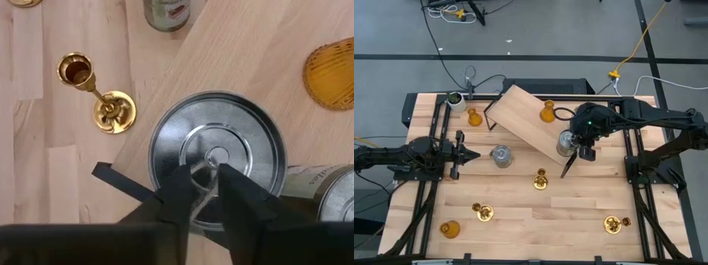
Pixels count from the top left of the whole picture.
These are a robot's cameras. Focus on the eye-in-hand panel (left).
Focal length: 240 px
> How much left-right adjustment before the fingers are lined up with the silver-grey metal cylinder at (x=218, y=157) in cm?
0.9 cm to the right
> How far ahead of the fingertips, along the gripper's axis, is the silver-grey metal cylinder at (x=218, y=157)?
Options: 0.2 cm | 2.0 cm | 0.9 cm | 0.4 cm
2.0 cm
